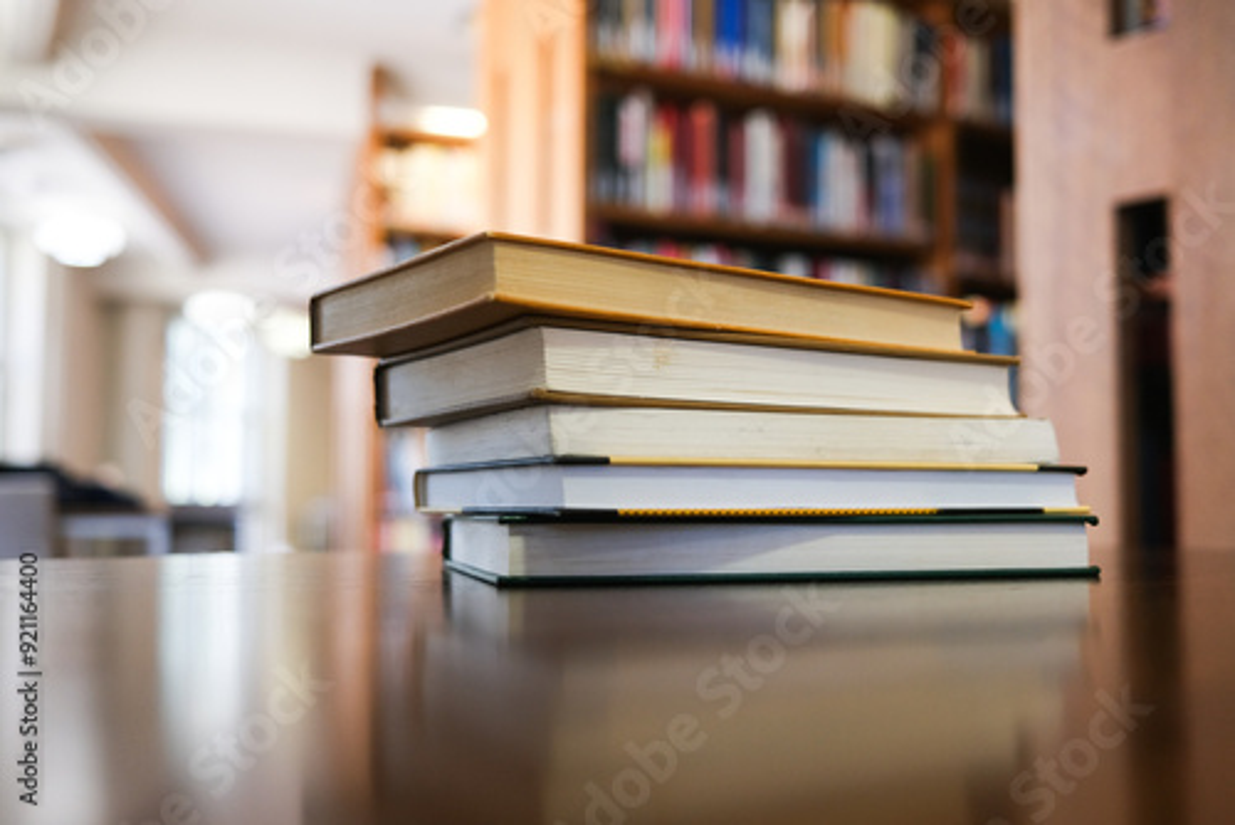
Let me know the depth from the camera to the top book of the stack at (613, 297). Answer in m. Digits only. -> 0.590
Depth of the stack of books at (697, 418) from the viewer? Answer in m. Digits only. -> 0.601
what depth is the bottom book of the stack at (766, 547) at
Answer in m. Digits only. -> 0.602
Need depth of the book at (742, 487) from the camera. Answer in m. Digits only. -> 0.601
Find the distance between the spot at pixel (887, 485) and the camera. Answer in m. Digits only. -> 0.623
